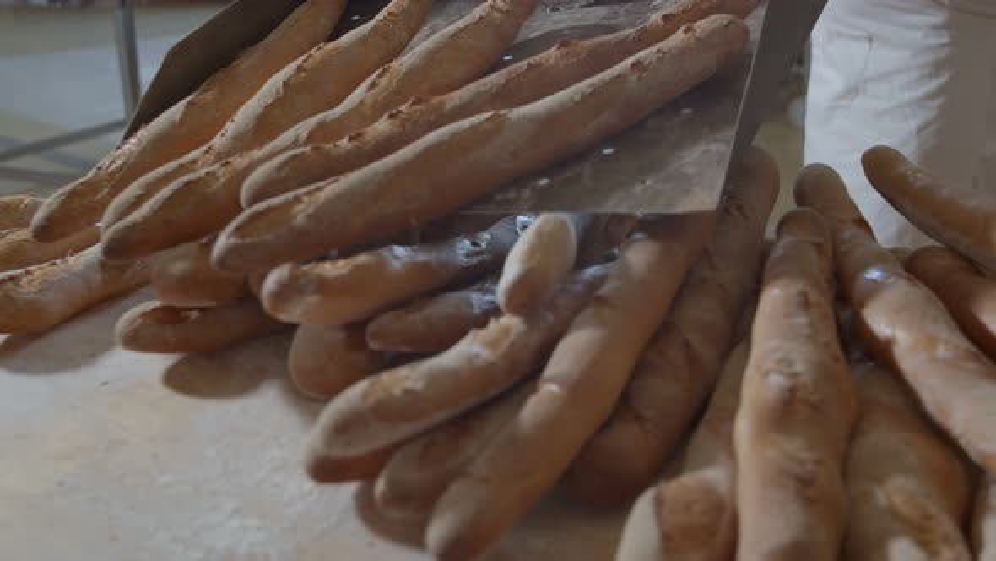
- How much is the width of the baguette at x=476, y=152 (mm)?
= 67
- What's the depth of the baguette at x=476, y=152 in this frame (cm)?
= 141.5
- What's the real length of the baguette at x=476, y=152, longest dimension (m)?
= 0.530
